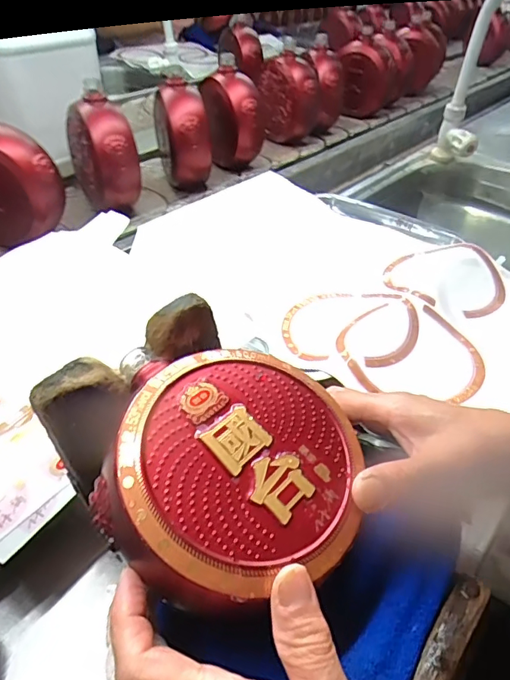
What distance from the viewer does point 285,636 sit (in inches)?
7.65

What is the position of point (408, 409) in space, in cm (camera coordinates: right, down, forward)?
(8.9, 4.1, 27.7)

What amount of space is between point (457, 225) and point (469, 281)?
1.117ft

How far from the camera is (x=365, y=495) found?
0.241 m

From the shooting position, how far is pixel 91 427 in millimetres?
270

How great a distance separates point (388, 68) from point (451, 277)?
65.1 centimetres

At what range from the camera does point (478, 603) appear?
0.254 metres

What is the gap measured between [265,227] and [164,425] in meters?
0.583

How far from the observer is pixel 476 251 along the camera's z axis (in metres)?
0.579

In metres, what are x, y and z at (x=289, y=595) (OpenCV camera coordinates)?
(0.014, 0.108, 0.201)

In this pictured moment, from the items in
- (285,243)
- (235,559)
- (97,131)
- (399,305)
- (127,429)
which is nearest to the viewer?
(235,559)

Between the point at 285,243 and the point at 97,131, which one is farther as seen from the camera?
the point at 285,243

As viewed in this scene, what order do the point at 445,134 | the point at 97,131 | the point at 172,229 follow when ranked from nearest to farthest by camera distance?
the point at 97,131
the point at 172,229
the point at 445,134

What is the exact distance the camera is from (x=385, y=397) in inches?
11.31

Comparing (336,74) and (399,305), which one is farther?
(336,74)

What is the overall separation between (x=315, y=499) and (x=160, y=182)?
0.649 m

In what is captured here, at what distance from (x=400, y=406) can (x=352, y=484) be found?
6.1cm

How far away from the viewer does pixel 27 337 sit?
0.451 metres

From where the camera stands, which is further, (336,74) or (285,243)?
(336,74)

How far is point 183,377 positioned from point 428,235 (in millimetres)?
478

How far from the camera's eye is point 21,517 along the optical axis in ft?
0.923

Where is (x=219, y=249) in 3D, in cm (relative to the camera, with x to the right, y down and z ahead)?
(-6.0, -15.3, 80.9)

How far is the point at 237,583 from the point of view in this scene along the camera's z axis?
0.206 meters
